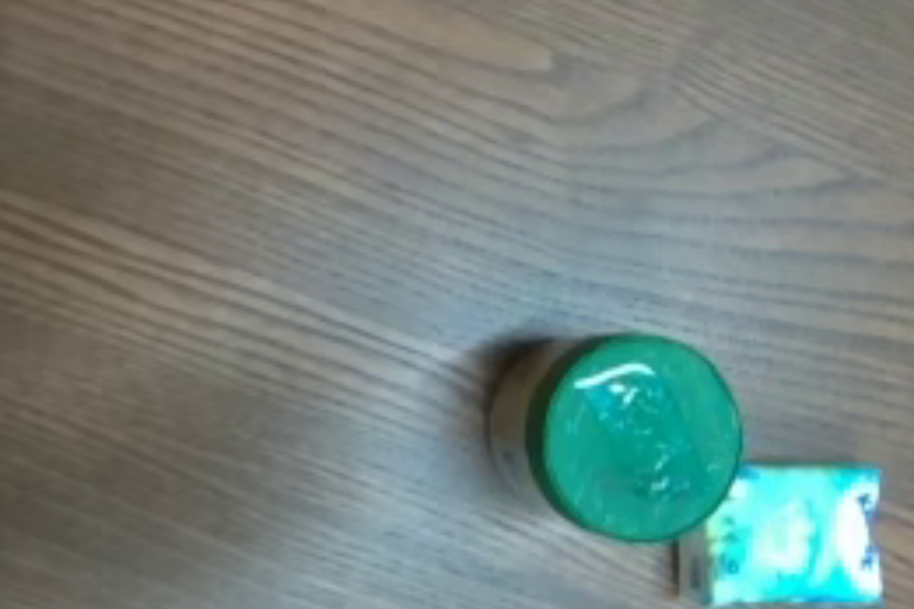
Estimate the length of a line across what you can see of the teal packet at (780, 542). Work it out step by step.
True size: about 4.8 cm
Edge pixels: (780, 467), (780, 600)
Size in the image = 600 - 467 = 133 px
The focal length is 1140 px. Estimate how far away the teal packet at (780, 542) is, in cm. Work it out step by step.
Depth = focal length * true size / size in the image = 1140 * 4.8 / 133 = 41.1 cm
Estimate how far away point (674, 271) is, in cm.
44.6
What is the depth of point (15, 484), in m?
0.405
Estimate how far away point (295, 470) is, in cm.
42.0
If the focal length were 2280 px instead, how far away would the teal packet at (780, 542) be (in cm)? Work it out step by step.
Depth = focal length * true size / size in the image = 2280 * 4.8 / 133 = 82.3 cm
